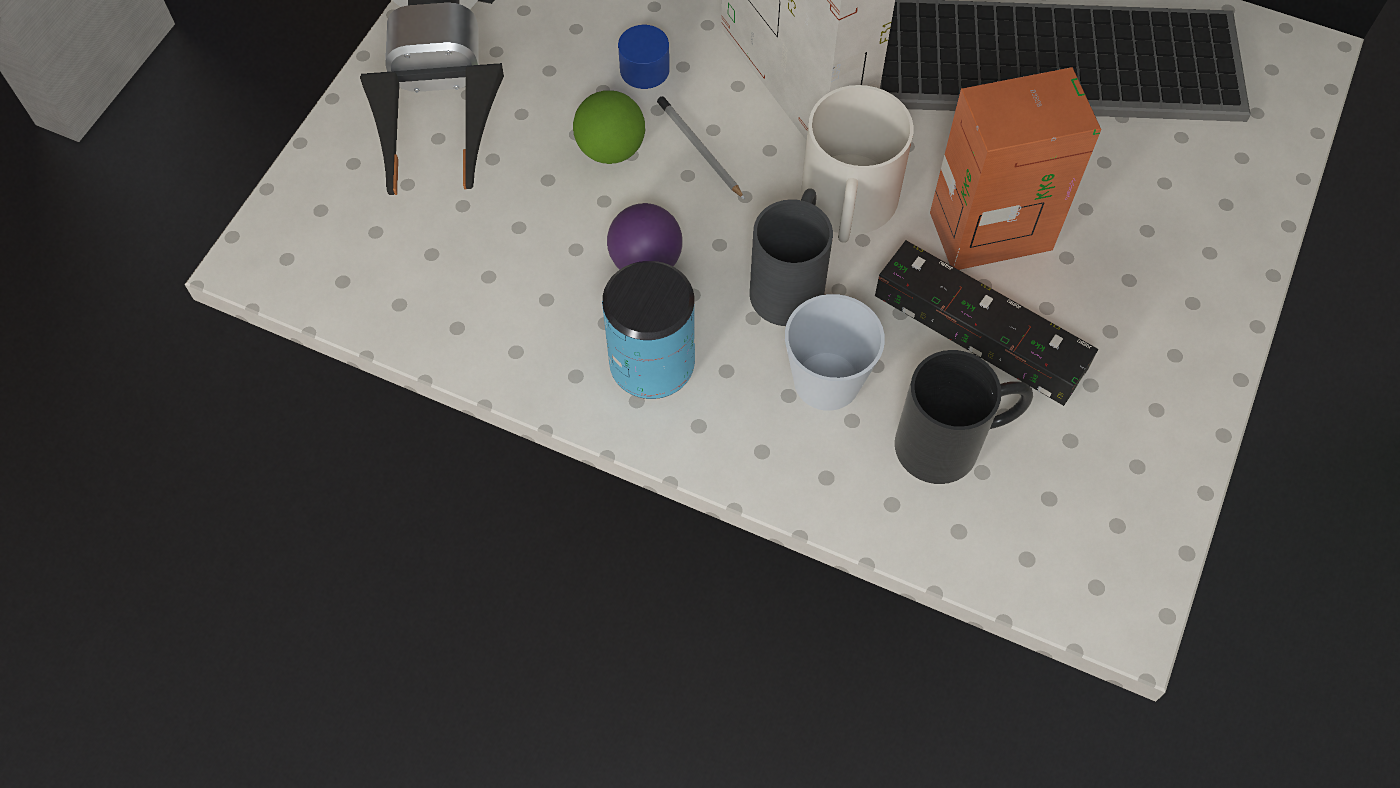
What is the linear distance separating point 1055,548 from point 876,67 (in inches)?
17.54

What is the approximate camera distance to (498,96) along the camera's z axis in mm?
1362

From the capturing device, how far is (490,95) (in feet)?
3.851

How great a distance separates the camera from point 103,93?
8.257 feet

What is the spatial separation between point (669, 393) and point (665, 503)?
1.000m

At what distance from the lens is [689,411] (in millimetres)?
1205

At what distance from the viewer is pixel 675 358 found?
115.6cm

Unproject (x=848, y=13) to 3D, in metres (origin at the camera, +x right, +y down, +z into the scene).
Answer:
(0.122, -0.312, 1.159)

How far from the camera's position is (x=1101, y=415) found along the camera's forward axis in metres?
1.204

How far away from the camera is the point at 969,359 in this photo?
111.7cm

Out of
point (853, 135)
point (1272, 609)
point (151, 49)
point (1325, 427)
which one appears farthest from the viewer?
point (151, 49)

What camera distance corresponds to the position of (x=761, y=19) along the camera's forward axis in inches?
51.24

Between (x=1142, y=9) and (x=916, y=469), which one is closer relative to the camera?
(x=916, y=469)

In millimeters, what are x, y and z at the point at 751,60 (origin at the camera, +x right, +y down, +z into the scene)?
(50, -323, 1369)

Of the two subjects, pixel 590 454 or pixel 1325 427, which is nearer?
pixel 590 454

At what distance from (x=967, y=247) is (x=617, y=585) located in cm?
104.5

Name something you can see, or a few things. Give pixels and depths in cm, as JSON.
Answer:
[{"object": "cup", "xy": [832, 349], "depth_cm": 122.2}, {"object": "ball", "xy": [609, 127], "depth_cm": 127.1}]

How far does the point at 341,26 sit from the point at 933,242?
1.700 metres
